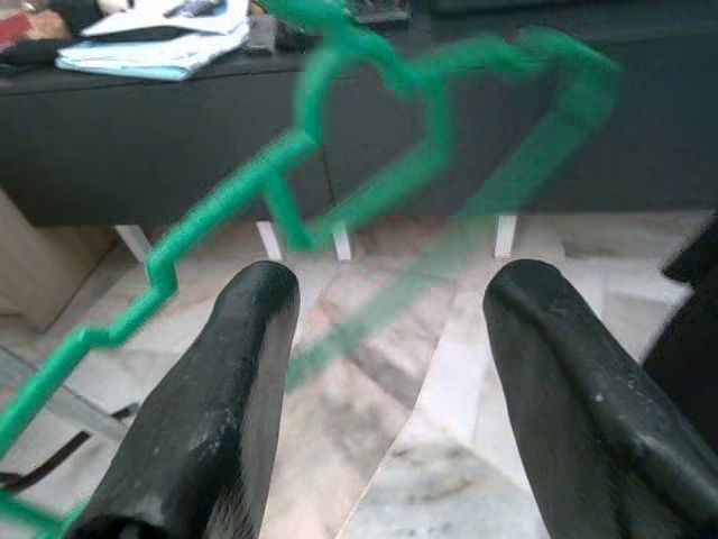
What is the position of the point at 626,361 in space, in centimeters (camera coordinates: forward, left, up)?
(6.9, -4.1, -1.3)

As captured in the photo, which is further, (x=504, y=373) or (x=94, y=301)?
(x=94, y=301)

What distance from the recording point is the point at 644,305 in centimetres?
93.0

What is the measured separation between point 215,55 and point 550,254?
0.823 m

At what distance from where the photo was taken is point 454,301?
994 millimetres

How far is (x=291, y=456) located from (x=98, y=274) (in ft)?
2.557

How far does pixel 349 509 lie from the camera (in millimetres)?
716

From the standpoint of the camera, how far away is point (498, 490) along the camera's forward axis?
711 mm

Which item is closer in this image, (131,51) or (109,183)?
(131,51)

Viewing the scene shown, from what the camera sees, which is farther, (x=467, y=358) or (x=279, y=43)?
(x=467, y=358)

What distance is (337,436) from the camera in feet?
2.641

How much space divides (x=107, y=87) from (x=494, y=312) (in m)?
0.871

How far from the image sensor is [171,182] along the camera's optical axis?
0.895 metres

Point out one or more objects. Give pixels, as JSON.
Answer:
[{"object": "green hanger", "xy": [369, 168]}]

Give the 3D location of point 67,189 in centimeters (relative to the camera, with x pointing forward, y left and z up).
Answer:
(93.8, 61.5, 18.1)

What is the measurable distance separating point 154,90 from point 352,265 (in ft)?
1.845

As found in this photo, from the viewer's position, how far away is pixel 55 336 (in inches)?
41.59

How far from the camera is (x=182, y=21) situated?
0.769 meters
